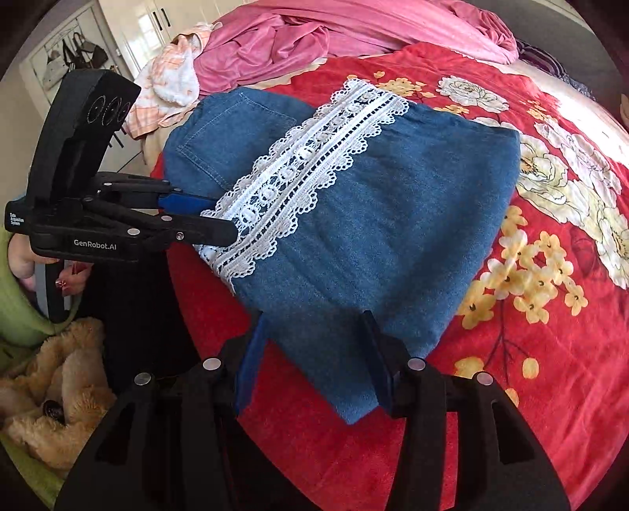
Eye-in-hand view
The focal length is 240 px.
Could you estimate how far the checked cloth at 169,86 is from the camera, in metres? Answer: 0.425
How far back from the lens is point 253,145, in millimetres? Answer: 209
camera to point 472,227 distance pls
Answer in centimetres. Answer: 11.1
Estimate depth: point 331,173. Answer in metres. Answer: 0.150
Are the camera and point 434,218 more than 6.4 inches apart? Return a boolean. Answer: False
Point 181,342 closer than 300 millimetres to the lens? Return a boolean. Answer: True
